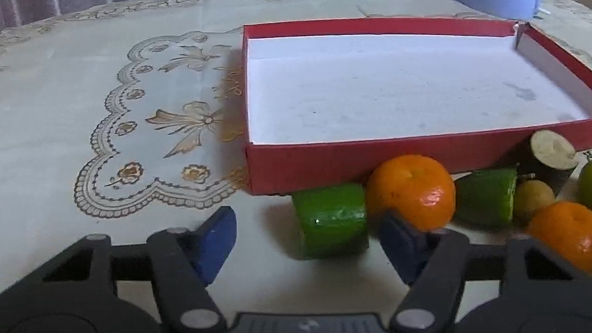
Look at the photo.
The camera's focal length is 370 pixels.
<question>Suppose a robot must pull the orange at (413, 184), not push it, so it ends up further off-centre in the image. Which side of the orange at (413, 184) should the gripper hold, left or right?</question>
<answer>Right</answer>
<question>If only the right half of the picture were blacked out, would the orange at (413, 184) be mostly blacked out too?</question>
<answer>Yes</answer>
